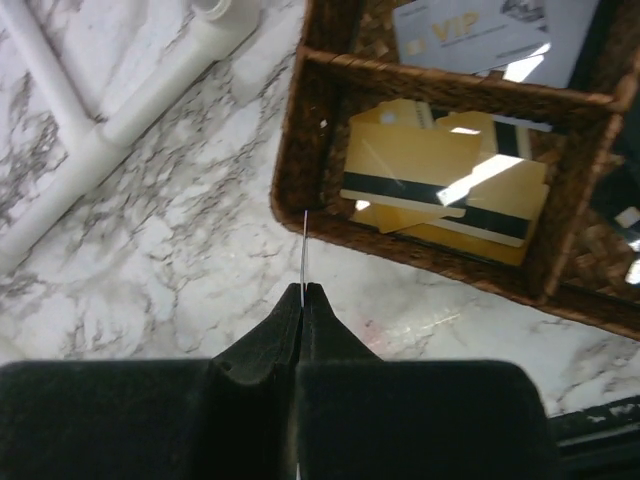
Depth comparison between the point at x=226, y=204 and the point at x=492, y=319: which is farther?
The point at x=226, y=204
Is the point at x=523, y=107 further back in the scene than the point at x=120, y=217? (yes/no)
No
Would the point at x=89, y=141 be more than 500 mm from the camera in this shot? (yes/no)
No
